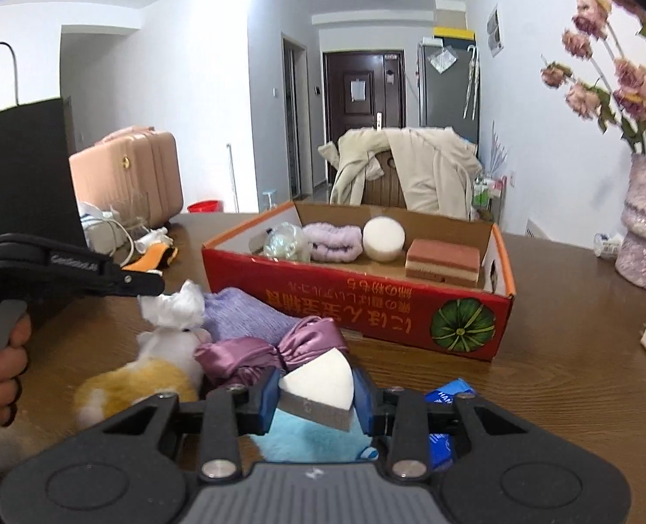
Which object, the white-and-yellow plush toy @ (141,375) or the round white sponge @ (383,238), has more distance to the camera? the round white sponge
Which is farther from the spot the photo was taken from, the spot at pixel (159,80) or the white wedge sponge @ (319,395)? the spot at pixel (159,80)
What's the as-the-crow-flies distance from the lilac headband @ (332,241) to the round white sponge @ (383,238)? 71 mm
Check whether the red cardboard box @ (358,306) lies at a greater depth than the layered pink sponge @ (443,260). Reply YES or NO. NO
What's the z-distance of the purple satin pouch @ (271,354) from the camera? 218 mm
